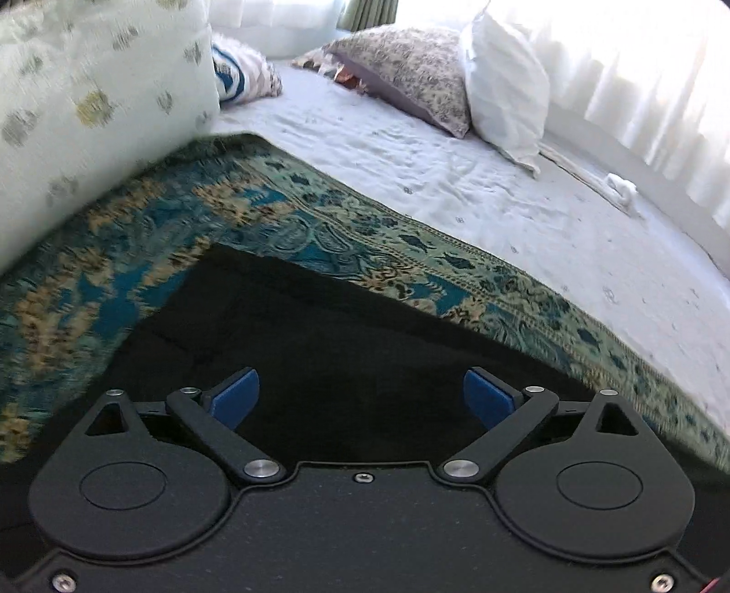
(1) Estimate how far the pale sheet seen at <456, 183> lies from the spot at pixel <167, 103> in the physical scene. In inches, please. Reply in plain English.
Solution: My estimate is 16.8 in.
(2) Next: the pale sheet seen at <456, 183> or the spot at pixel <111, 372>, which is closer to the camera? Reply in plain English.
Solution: Pretty sure it's the spot at pixel <111, 372>.
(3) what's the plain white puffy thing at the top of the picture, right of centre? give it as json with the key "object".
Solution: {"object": "pillow"}
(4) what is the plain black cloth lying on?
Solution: the black cloth is lying on a patterned blue and tan fabric.
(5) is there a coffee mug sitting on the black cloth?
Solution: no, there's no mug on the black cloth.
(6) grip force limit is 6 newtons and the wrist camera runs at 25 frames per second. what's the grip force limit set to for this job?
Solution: the grip force limit is 6 newtons.
